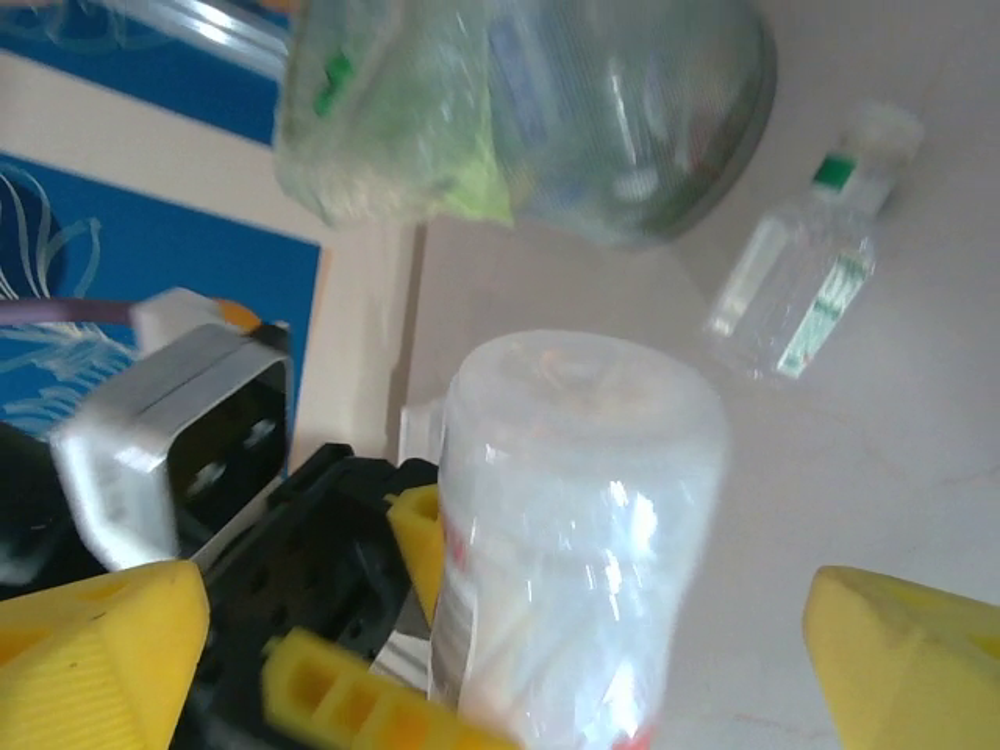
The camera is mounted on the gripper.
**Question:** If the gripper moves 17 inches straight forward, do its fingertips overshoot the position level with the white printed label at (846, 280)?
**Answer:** Yes.

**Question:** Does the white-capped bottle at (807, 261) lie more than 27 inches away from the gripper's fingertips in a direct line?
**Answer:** No.

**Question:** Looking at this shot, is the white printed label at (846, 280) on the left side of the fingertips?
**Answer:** No.

